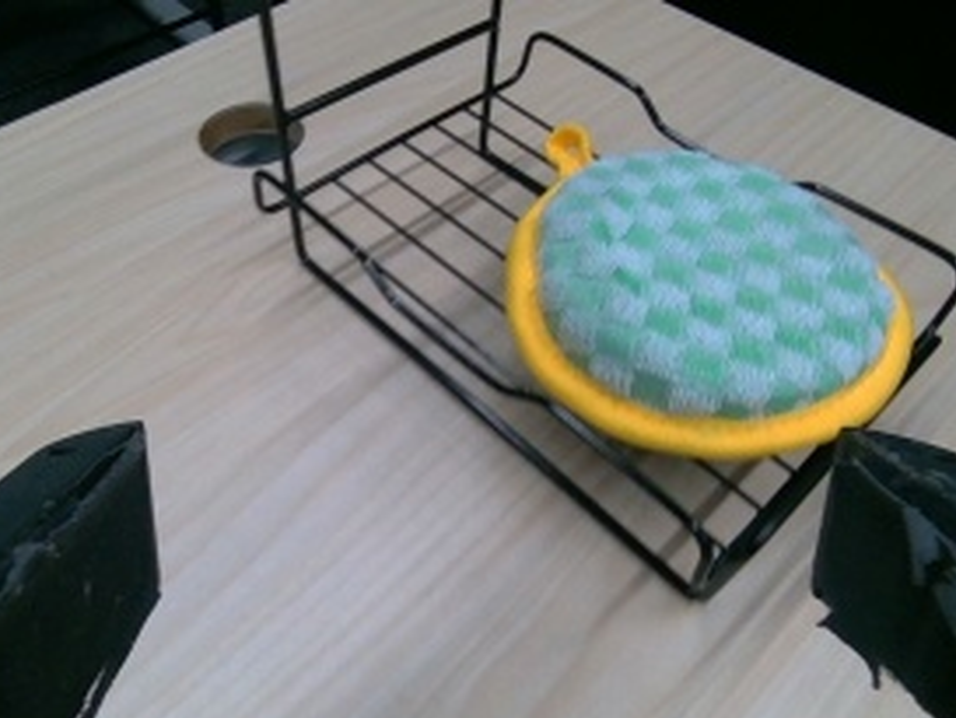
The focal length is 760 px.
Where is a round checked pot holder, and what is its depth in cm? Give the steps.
Pixel: (709, 306)
Opposite edges: (510, 264), (910, 351)
Size in pixels = √((910 - 510)² + (351 - 264)²) = 409 px
True size ≈ 11.8 cm
Distance = focal length × true size / size in pixels = 760 × 11.8 / 409 = 21.9 cm
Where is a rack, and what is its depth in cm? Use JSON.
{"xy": [404, 218], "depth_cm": 32.4}
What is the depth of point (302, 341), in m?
0.285
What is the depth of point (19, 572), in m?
0.064
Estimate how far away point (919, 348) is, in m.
0.241
